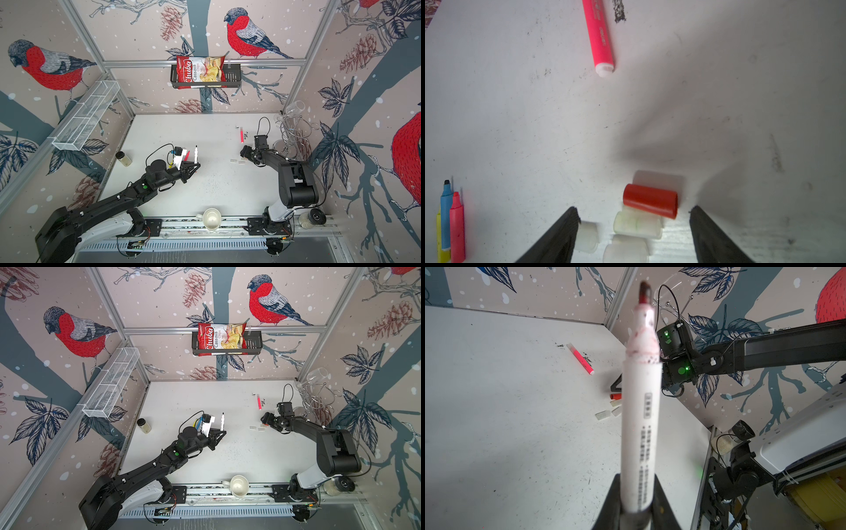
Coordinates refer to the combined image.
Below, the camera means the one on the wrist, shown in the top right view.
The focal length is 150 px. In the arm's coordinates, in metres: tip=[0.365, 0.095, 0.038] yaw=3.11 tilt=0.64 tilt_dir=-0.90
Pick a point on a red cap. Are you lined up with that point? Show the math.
Red cap: at (650, 200)
Where the gripper would land if it went straight down: (641, 204)
Gap right in the image ≈ 0.007 m
Gap up in the image ≈ 0.003 m
Image right, in the arm's axes = (cos(yaw), sin(yaw)) = (cos(3.11), sin(3.11)) = (-1.000, 0.032)
Image up, in the arm's axes = (-sin(yaw), cos(yaw)) = (-0.032, -1.000)
Move = gap right × image right + gap up × image up = 0.007 × (-1.000, 0.032) + 0.003 × (-0.032, -1.000) = (-0.007, -0.003) m
New position = tip + move = (0.365, 0.095) + (-0.007, -0.003) = (0.358, 0.092) m
Length of the move = √((-0.007)² + (-0.003)²) = 0.008 m
Lined up (within 0.02 m)? 0.008 < 0.02, so yes
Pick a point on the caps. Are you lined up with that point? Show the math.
Caps: at (637, 225)
Where the gripper would land if it went straight down: (641, 204)
Gap right in the image ≈ -0.009 m
Gap up in the image ≈ -0.024 m
Image right, in the arm's axes = (cos(yaw), sin(yaw)) = (cos(3.11), sin(3.11)) = (-1.000, 0.032)
Image up, in the arm's axes = (-sin(yaw), cos(yaw)) = (-0.032, -1.000)
Move = gap right × image right + gap up × image up = -0.009 × (-1.000, 0.032) + (-0.024) × (-0.032, -1.000) = (0.010, 0.024) m
New position = tip + move = (0.365, 0.095) + (0.010, 0.024) = (0.375, 0.119) m
Length of the move = √(0.010² + 0.024²) = 0.026 m
Lined up (within 0.02 m)? 0.026 ≥ 0.02, so no
